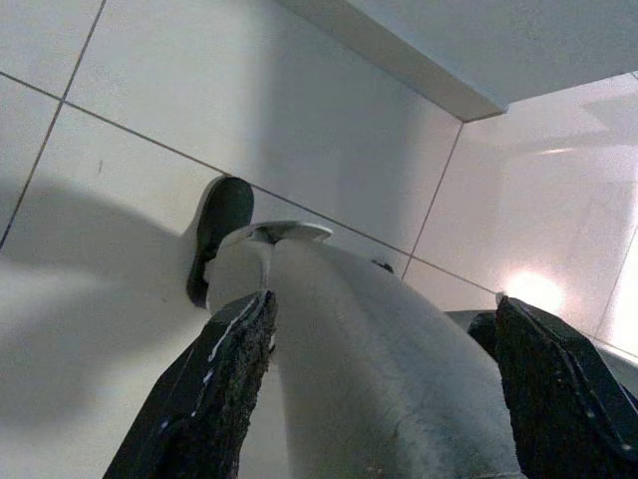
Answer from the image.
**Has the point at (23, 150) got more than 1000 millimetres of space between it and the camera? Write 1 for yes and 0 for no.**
0

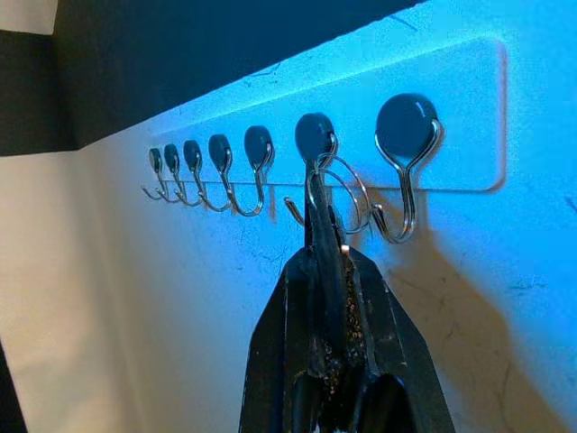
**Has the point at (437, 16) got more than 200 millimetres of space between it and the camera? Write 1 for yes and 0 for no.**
0

